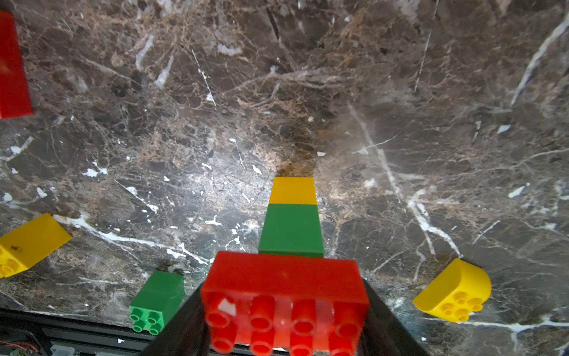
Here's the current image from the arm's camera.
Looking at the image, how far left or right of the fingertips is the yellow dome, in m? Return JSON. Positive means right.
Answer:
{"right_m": 0.150}
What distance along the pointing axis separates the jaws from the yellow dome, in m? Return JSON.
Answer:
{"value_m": 0.054}
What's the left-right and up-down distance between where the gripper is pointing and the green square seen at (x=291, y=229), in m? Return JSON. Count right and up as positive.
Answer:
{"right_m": 0.003, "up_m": 0.016}
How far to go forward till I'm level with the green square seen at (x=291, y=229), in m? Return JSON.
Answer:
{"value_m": 0.022}
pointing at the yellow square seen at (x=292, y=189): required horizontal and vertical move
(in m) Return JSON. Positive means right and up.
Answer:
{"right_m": 0.005, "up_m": 0.017}
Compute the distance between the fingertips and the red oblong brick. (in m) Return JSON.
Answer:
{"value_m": 0.023}
